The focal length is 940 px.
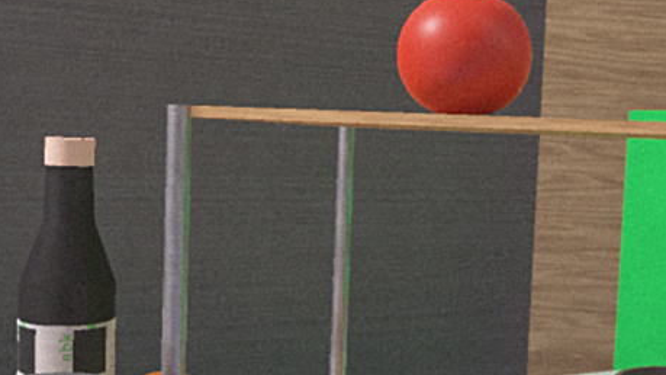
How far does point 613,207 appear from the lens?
2.856 m

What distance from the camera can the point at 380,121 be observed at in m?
0.482

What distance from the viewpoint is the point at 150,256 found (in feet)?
3.185

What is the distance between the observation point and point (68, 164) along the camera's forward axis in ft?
1.979

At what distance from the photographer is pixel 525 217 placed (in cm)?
116.6

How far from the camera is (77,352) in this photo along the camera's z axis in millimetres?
598
